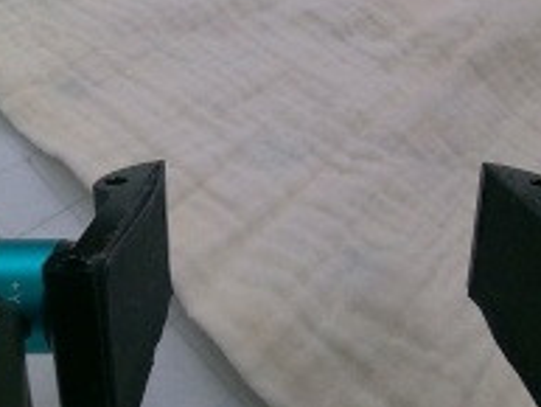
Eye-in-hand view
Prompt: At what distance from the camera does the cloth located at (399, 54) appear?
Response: 233 mm.

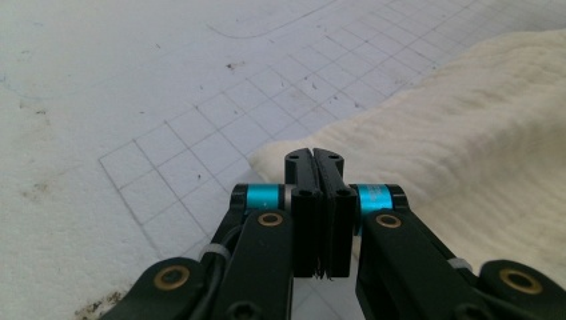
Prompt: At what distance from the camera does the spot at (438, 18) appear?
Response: 263 mm.

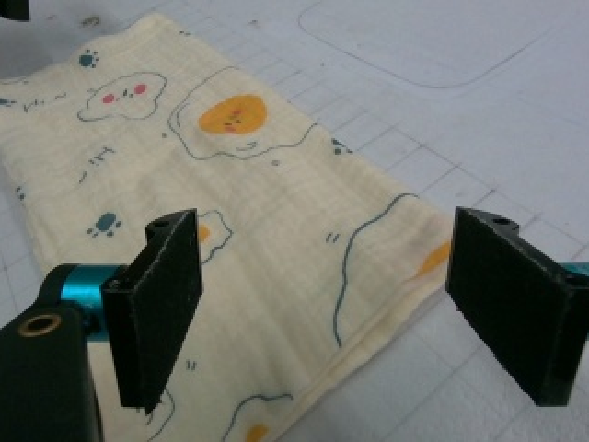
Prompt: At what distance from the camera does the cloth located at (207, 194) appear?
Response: 189 mm.

